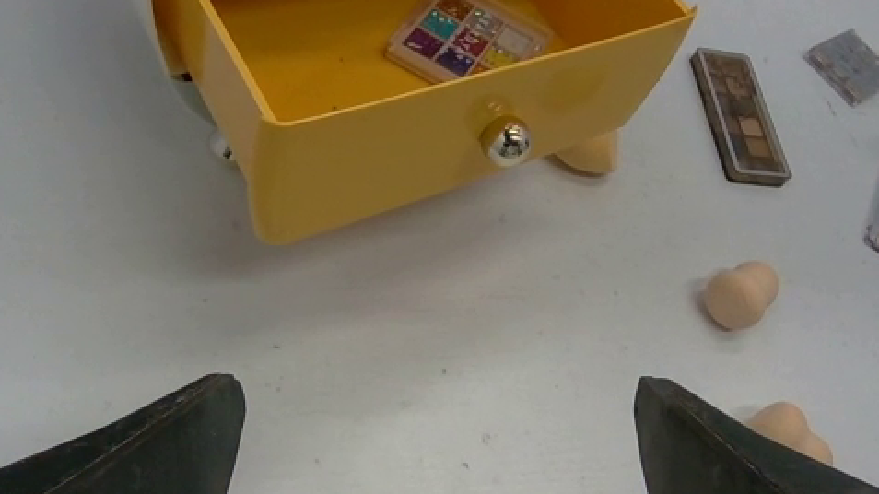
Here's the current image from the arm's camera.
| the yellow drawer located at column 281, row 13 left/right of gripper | Left. |
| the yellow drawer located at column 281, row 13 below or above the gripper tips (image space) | Above. |
